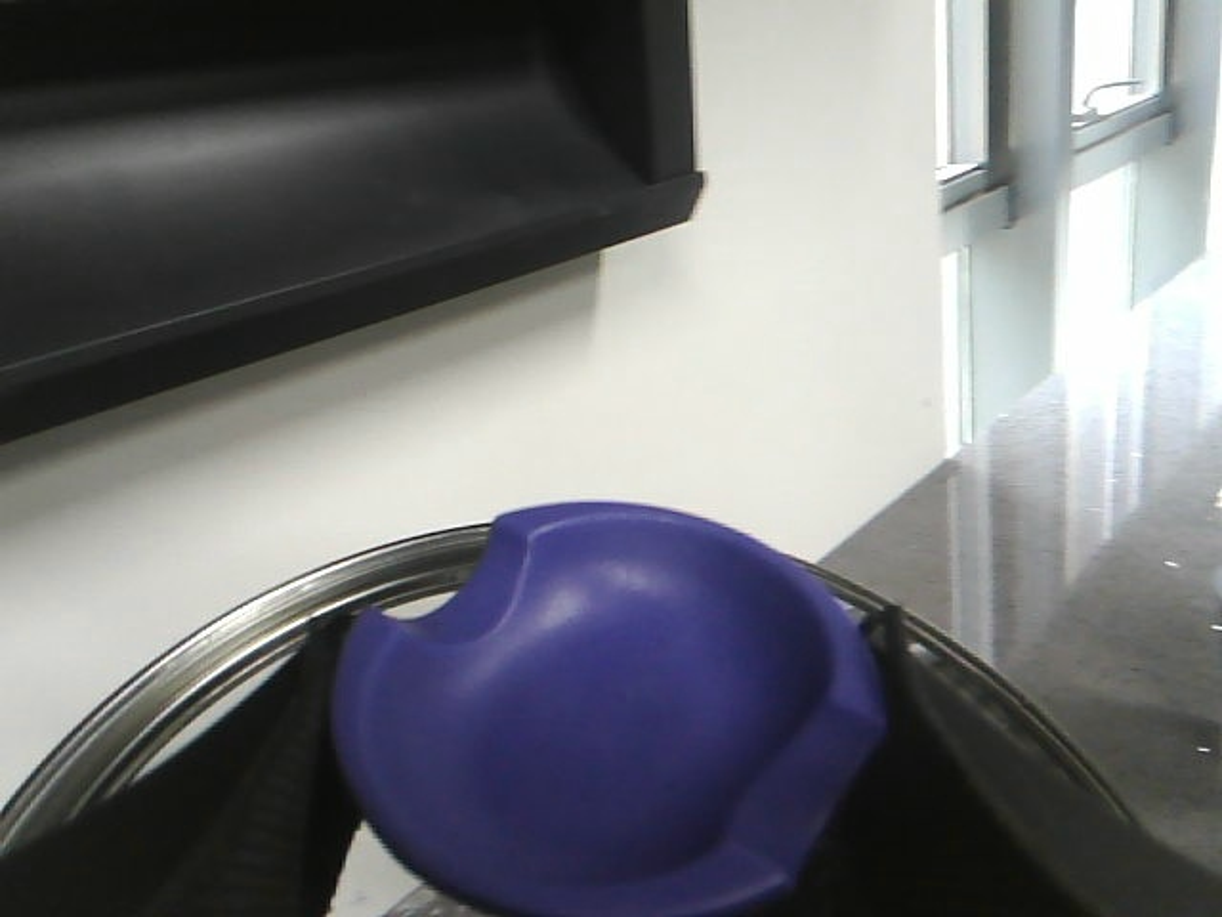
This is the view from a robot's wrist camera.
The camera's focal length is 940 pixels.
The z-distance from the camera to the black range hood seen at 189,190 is 32 cm.
